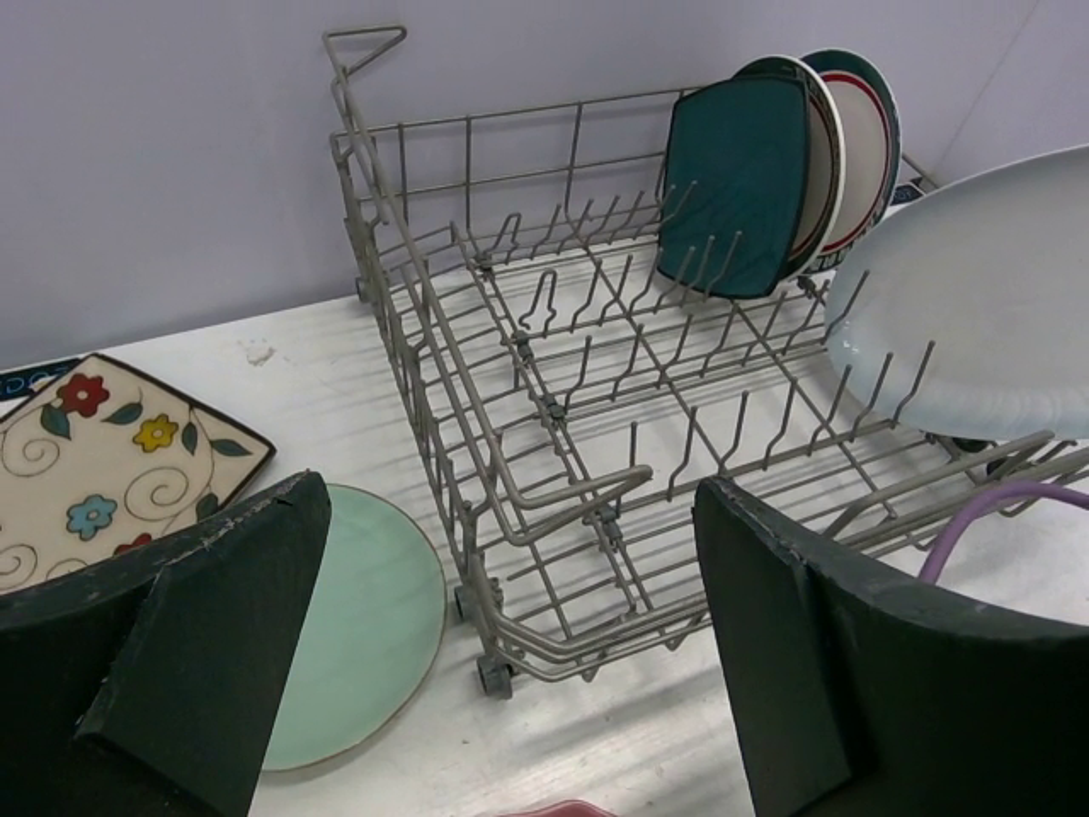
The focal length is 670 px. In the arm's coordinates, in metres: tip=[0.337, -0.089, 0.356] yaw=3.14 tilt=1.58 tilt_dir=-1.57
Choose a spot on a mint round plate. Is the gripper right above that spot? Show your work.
Mint round plate: at (376, 617)
Where the gripper would land: (482, 793)
Error right in the image ≈ -0.080 m
Error up in the image ≈ 0.106 m
Image right, in the arm's axes = (cos(yaw), sin(yaw)) = (cos(3.14), sin(3.14)) = (-1.000, 0.002)
Image up, in the arm's axes = (-sin(yaw), cos(yaw)) = (-0.002, -1.000)
Move = error right × image right + error up × image up = -0.080 × (-1.000, 0.002) + 0.106 × (-0.002, -1.000) = (0.080, -0.106) m
Goal = tip + move = (0.337, -0.089) + (0.080, -0.106) = (0.417, -0.195) m
Distance to move = √(0.080² + (-0.106)²) = 0.133 m
Lined up (within 0.02 m)? 0.133 ≥ 0.02, so no
